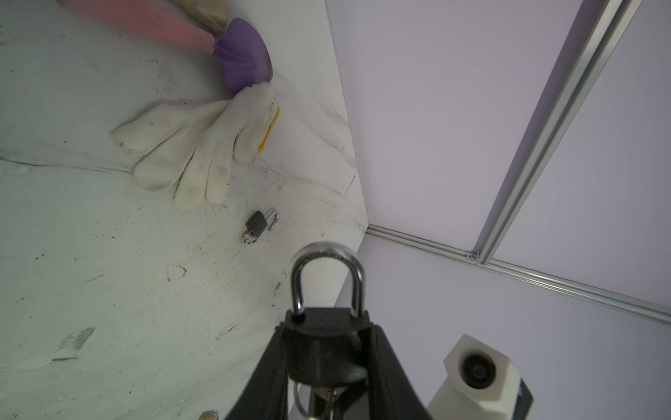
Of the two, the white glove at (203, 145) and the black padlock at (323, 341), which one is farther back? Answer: the white glove
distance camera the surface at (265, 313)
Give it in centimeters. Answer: 44.1 centimeters
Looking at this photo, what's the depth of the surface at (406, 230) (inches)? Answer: 33.6 inches
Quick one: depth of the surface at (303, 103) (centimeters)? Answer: 41.1 centimeters
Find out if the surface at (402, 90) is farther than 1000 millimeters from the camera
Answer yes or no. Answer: no
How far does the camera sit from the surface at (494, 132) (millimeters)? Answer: 462 millimeters
